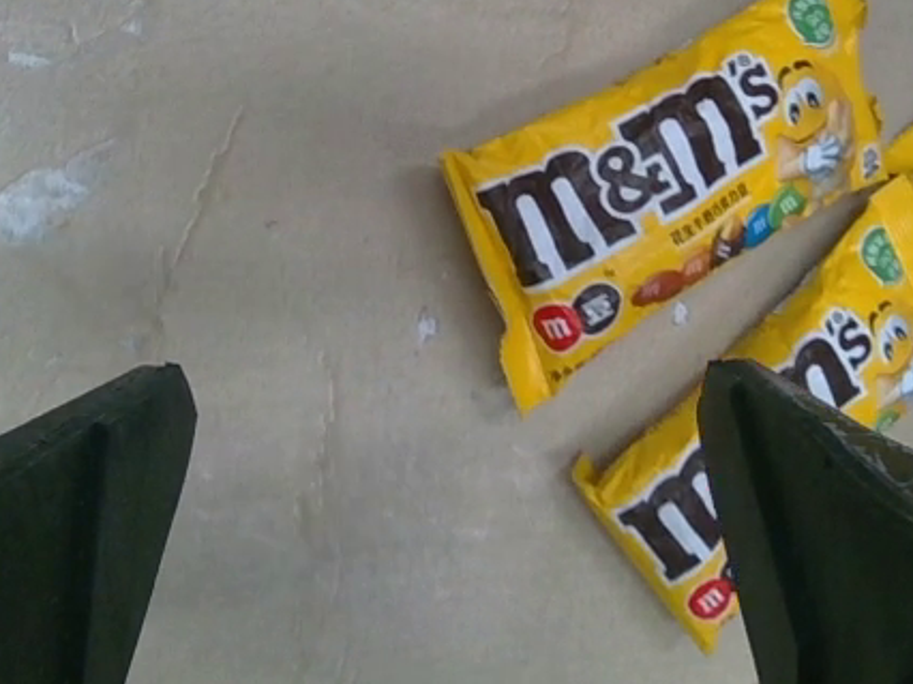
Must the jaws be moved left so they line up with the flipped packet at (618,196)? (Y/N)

N

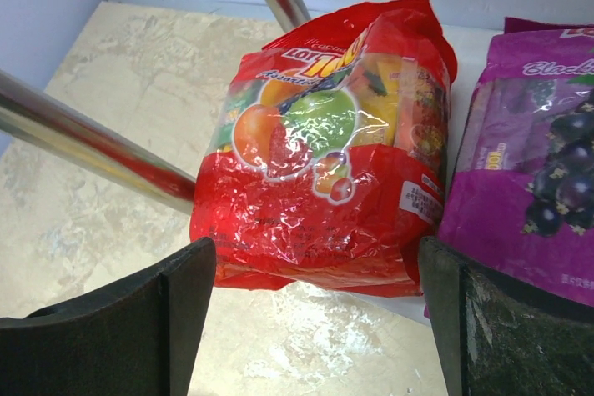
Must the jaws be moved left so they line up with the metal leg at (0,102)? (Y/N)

Y

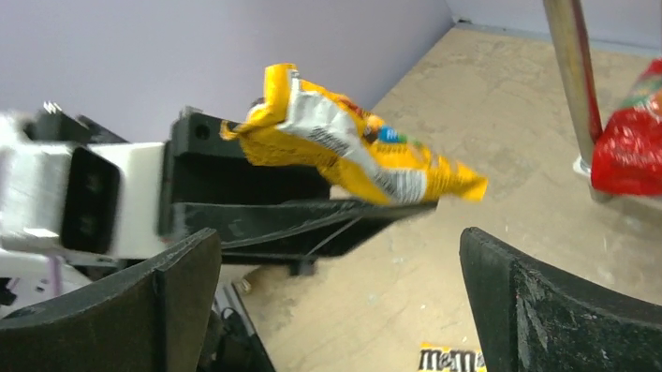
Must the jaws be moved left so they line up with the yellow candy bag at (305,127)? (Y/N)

Y

